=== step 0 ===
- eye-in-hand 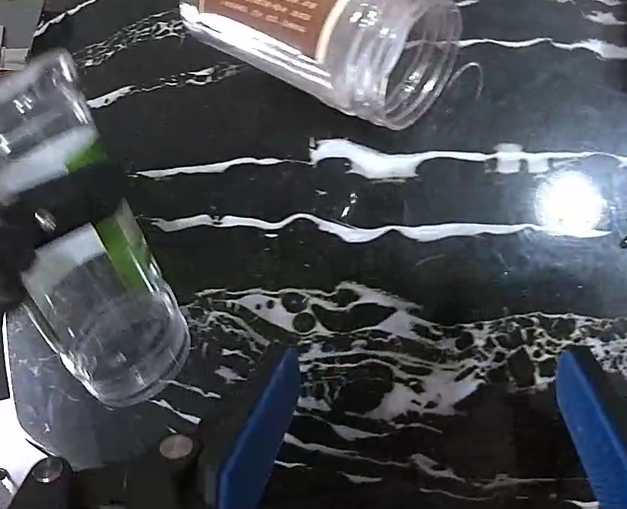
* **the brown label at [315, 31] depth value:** 6 inches
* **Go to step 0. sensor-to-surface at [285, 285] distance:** 9 inches
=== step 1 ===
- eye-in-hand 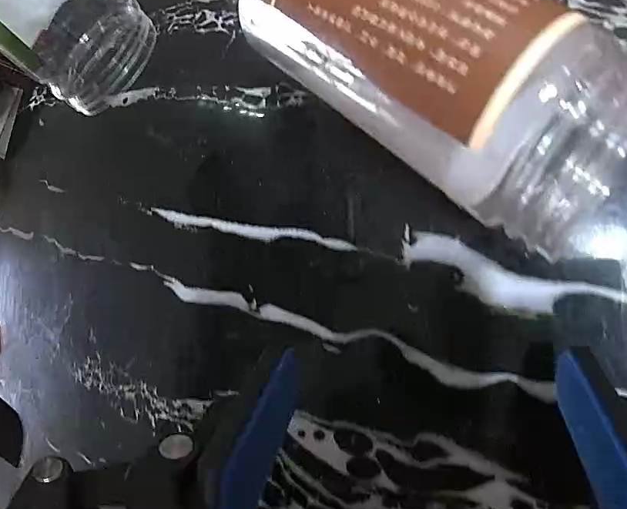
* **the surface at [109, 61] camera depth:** 7 inches
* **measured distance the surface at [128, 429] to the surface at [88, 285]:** 3 inches
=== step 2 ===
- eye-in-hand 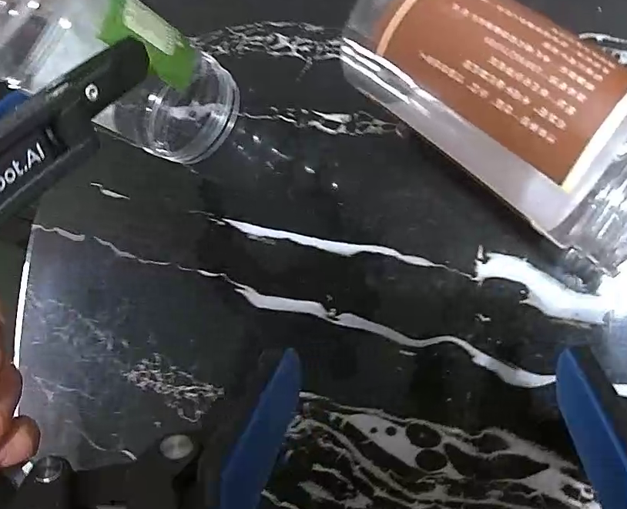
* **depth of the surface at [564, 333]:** 6 inches
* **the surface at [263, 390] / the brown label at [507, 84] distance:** 4 inches
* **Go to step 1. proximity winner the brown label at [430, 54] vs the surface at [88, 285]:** The brown label at [430, 54]
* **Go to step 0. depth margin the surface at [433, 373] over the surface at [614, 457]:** 5 inches
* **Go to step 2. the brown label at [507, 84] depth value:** 5 inches
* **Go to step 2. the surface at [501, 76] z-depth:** 5 inches
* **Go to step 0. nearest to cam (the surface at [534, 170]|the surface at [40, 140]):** The surface at [40, 140]
